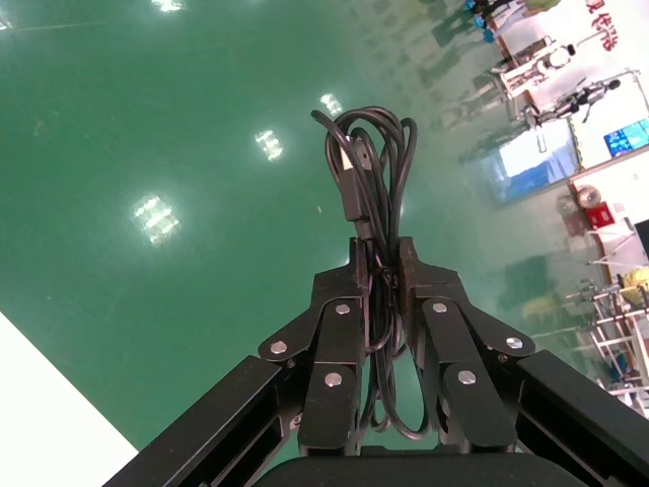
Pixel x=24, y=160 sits 18.5 inches from the camera.
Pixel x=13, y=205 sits 17.6 inches from the camera.
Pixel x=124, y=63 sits 23.9 inches from the camera.
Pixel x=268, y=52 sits 34.9 inches from the camera.
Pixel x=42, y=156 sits 19.1 inches from the camera.
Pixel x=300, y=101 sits 36.1 inches from the camera.
